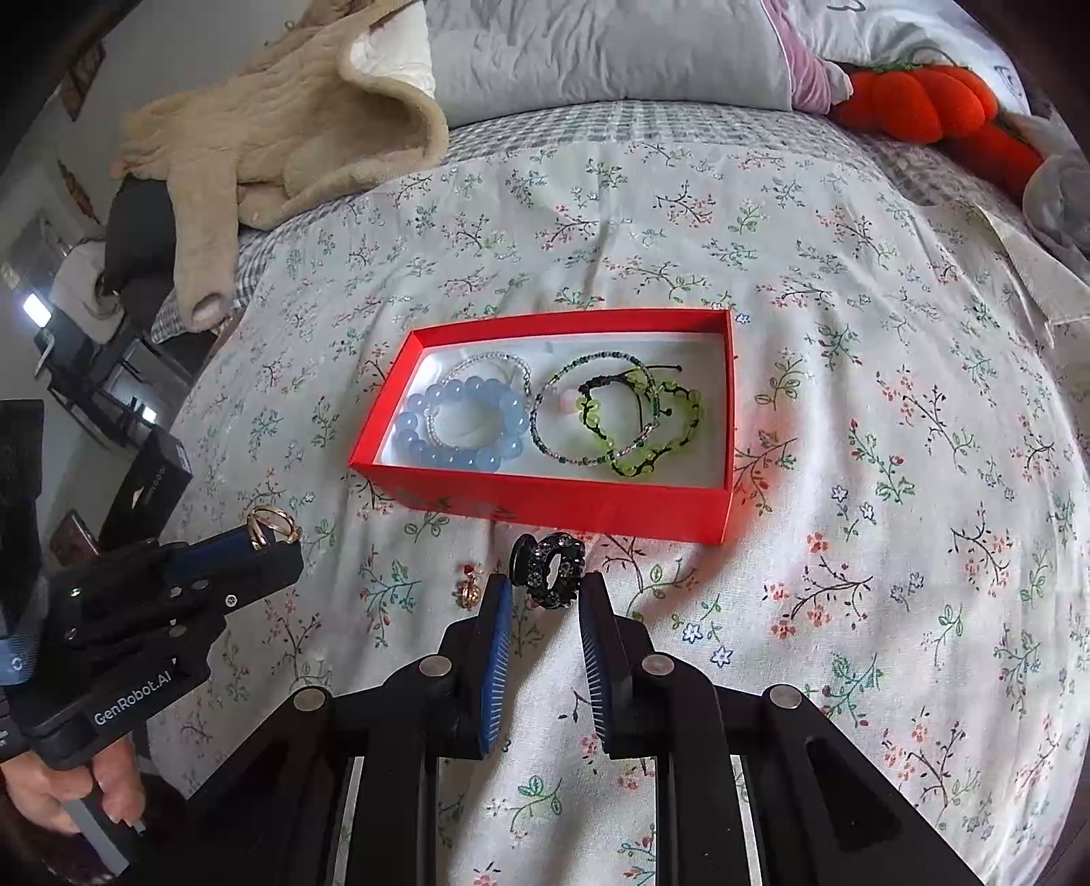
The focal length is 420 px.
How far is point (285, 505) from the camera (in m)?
0.263
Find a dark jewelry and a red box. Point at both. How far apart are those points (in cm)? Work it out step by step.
Dark jewelry: at (531, 555), depth ≈ 12.9 cm
Red box: at (588, 506), depth ≈ 17.0 cm
Gap across the image ≈ 2.5 cm
Depth gap = 17.0 - 12.9 = 4.1 cm
Distance = √(gap across the image² + depth gap²) = √(2.5² + 4.1²) = 4.8 cm
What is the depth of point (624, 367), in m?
0.191
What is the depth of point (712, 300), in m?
0.244
